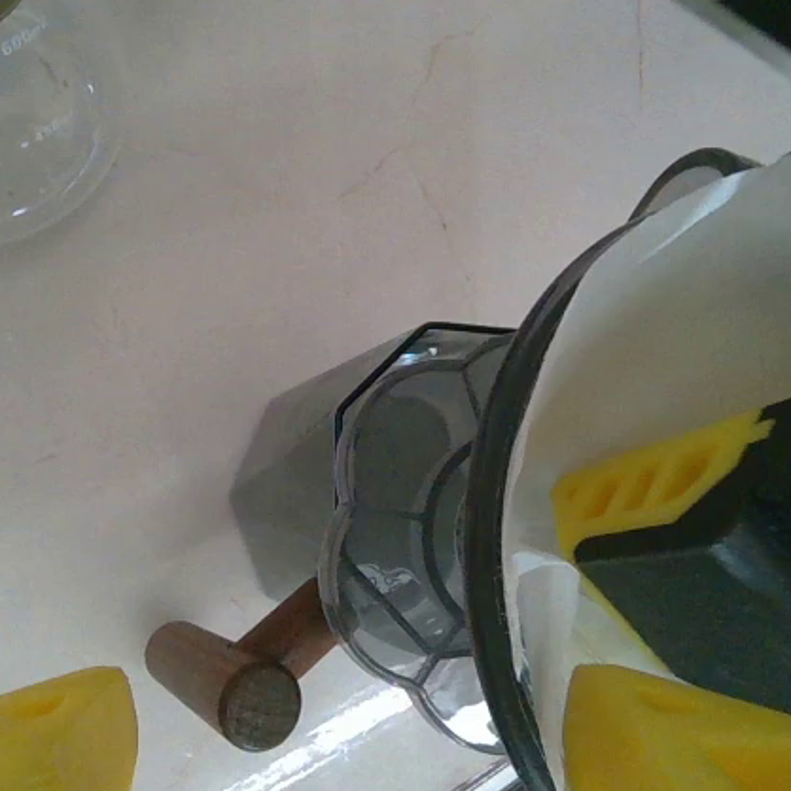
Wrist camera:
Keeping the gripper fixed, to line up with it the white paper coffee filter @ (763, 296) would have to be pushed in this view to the left.
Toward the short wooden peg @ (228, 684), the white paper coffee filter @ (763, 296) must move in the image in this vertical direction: down.
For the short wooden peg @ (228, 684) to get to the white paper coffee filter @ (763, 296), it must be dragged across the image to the right.
